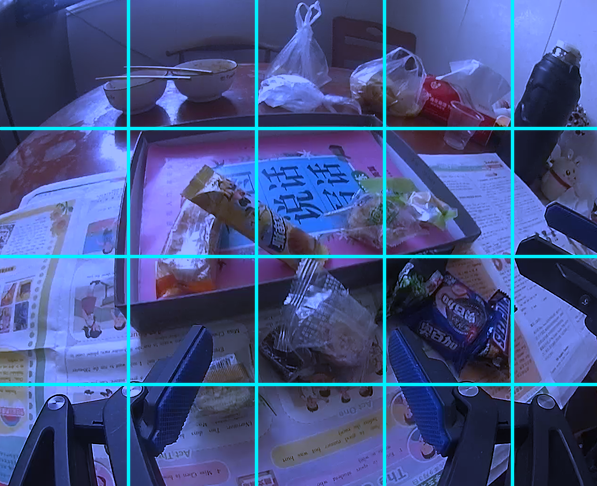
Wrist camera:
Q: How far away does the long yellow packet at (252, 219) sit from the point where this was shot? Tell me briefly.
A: Approximately 19.7 cm.
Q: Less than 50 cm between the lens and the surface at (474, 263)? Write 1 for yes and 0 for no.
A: 1
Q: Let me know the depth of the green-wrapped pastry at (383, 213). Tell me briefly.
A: About 22.6 cm.
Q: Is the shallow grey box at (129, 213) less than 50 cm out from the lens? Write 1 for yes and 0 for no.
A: 1
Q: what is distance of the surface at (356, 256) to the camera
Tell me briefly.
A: I'd estimate 23.3 cm.
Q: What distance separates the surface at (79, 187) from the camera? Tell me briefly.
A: Around 26.5 cm.
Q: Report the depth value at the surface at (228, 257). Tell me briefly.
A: Its depth is about 21.8 cm.
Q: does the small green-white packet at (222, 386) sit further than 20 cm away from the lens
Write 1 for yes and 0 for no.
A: 0
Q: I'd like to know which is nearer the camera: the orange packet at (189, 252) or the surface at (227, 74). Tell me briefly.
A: Pretty sure it's the orange packet at (189, 252).
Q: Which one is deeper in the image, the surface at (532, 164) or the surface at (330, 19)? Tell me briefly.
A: The surface at (330, 19), by depth.
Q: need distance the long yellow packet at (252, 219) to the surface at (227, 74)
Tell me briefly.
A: approx 33.5 cm
